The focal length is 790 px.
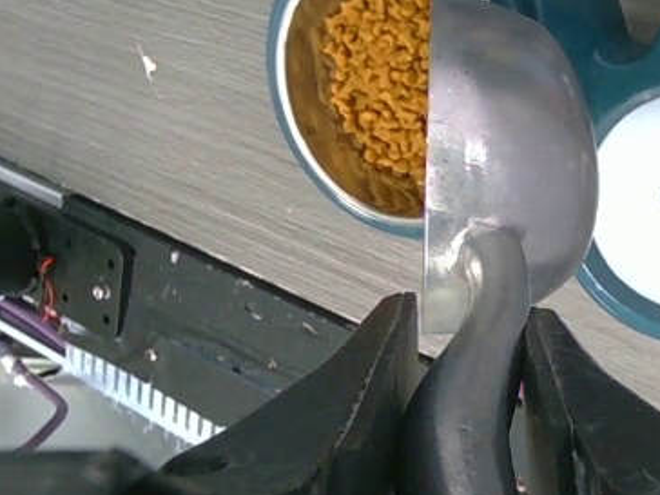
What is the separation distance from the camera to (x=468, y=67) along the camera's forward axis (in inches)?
6.47

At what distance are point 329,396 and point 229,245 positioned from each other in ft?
1.30

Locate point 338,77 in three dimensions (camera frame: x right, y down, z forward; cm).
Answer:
(0.5, -7.9, 36.6)

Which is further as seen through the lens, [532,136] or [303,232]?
[303,232]

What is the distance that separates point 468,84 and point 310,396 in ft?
0.29

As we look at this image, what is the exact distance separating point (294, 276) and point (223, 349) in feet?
0.26

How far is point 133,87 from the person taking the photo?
0.51m

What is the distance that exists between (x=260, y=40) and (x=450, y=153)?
305 mm

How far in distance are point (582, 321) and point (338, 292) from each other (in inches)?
5.66

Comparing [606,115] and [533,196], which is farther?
[606,115]

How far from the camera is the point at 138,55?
1.644ft

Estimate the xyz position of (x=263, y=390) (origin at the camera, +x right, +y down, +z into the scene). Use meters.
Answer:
(-0.038, 0.087, 0.494)

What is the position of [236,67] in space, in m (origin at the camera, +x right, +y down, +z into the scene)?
(-0.050, -0.101, 0.458)

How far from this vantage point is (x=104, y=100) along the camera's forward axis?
20.80 inches

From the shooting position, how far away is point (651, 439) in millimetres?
78

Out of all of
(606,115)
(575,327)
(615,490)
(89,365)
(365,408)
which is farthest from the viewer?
(89,365)

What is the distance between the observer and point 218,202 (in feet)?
1.60

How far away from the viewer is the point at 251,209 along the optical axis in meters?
0.47

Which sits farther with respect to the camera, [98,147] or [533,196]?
[98,147]

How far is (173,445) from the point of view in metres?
0.56

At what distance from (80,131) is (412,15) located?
0.29 m

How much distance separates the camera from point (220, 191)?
0.49m

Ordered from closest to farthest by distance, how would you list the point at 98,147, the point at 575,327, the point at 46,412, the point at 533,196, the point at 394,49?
1. the point at 533,196
2. the point at 394,49
3. the point at 575,327
4. the point at 98,147
5. the point at 46,412
